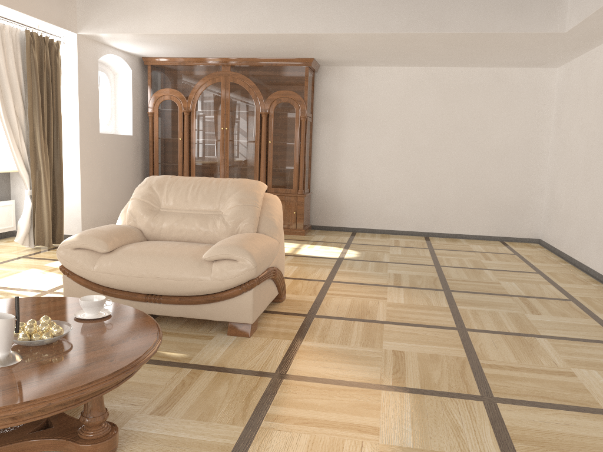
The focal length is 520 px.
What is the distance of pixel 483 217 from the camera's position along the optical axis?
23.4ft

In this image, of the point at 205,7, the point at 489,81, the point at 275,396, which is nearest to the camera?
the point at 275,396

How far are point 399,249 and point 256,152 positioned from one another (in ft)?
7.63

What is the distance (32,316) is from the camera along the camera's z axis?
2.17 meters

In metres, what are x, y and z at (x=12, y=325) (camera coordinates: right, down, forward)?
(-0.94, 0.33, 1.70)

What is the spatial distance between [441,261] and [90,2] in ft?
15.4

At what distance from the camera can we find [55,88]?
219 inches

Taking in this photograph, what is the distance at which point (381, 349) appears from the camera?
3.01 m

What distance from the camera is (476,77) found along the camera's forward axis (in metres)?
6.92

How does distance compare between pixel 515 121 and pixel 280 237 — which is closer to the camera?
pixel 280 237

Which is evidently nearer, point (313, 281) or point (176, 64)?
point (313, 281)

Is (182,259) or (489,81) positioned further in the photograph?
(489,81)

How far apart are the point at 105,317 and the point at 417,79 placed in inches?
233

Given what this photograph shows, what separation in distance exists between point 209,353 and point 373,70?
17.5 ft

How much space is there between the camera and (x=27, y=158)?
529 cm

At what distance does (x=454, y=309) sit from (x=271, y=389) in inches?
75.0

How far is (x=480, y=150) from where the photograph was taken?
23.1 feet

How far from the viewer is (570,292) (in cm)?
448

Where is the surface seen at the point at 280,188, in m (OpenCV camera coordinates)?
(-0.29, -0.51, 7.02)

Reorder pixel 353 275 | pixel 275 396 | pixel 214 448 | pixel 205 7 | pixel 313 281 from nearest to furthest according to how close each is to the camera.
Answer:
pixel 214 448
pixel 275 396
pixel 313 281
pixel 353 275
pixel 205 7

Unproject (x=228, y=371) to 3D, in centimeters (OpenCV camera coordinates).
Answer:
(-37, 74, 263)

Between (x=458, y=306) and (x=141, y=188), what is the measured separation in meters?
2.51

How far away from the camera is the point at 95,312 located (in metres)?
2.19
